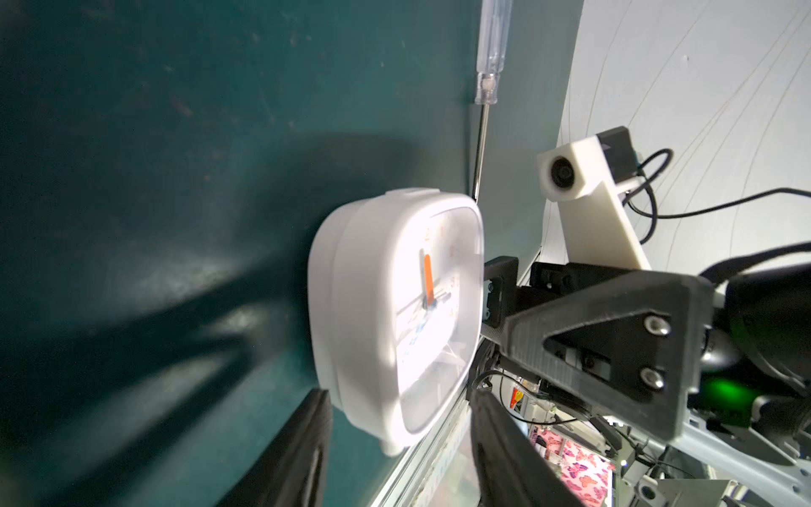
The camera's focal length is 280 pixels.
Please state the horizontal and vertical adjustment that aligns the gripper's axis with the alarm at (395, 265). 2 mm left and 44 mm up
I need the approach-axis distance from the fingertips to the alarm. around 13 mm
